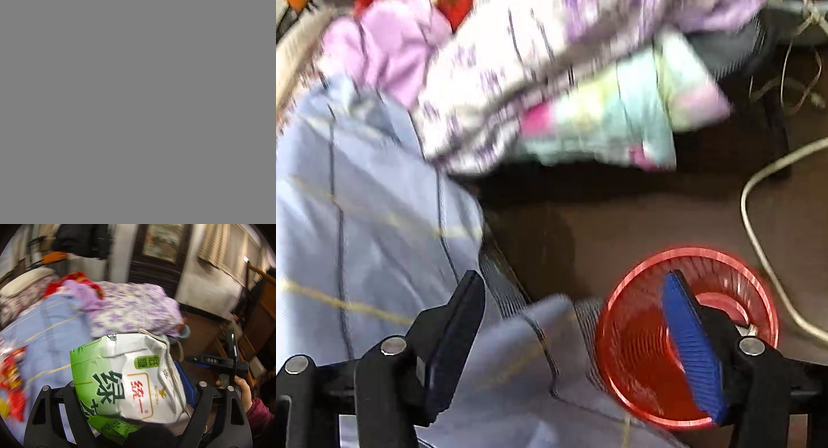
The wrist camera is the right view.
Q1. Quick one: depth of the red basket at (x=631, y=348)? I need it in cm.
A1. 42.6 centimeters.

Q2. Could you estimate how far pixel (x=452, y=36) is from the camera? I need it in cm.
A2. 50.9 centimeters.

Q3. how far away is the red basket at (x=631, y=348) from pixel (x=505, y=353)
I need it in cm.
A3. 20.7 centimeters.

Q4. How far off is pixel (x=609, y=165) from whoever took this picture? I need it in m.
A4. 0.679 meters.

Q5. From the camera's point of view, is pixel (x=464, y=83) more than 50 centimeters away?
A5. No.

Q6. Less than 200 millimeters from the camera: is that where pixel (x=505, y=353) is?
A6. No.

